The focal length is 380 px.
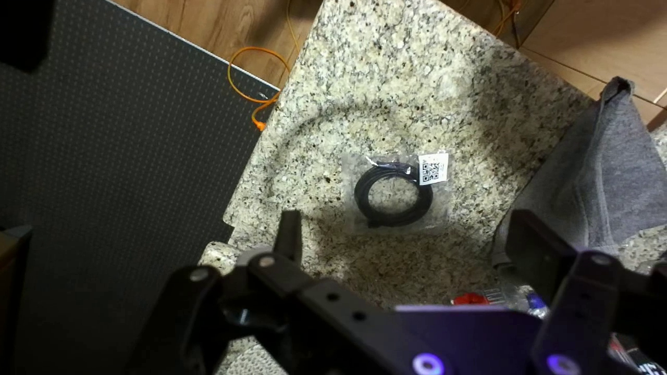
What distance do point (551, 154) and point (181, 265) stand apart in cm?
177.2

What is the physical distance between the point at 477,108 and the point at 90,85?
1528mm

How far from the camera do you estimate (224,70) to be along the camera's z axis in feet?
4.756

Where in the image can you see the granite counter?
(385, 68)

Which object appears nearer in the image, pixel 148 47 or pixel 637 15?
pixel 637 15

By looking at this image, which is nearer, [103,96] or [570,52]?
[570,52]

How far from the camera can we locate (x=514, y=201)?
2.214 ft

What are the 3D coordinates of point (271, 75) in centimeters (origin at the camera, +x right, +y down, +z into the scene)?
(-24.8, -43.3, 145.9)

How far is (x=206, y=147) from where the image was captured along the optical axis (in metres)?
1.598

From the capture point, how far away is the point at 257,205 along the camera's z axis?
703 millimetres

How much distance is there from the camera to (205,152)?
5.285 feet

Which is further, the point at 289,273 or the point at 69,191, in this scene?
the point at 69,191

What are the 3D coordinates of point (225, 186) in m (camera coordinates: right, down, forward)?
(-0.488, -0.007, 1.681)

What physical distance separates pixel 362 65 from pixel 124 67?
4.188 ft

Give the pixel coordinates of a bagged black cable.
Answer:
(393,195)

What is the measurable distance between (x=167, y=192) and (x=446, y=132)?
144.3cm

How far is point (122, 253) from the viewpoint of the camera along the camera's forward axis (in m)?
1.898

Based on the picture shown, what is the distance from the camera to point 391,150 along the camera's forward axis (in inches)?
25.07

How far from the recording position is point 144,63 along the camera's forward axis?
57.46 inches
